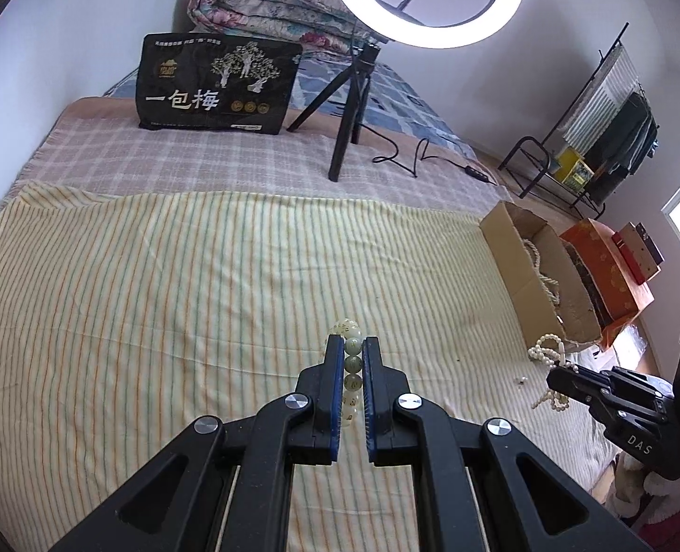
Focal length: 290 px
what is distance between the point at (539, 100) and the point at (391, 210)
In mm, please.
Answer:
2187
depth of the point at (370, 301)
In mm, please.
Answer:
285
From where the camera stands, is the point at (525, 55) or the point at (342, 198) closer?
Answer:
point at (342, 198)
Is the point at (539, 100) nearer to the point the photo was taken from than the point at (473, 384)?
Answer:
No
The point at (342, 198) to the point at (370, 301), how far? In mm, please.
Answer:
149
